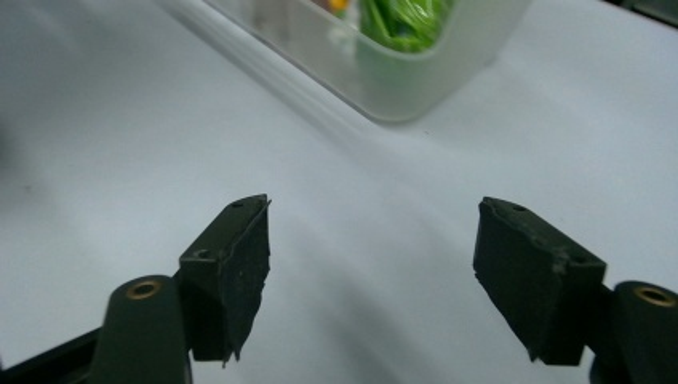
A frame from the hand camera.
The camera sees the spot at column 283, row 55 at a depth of 228 mm.
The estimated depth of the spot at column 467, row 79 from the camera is 228 mm.
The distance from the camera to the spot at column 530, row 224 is 80 mm.
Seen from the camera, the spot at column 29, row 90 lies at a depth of 199 mm.
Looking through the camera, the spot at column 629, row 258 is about 161 mm away.
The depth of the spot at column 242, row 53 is 229 mm.
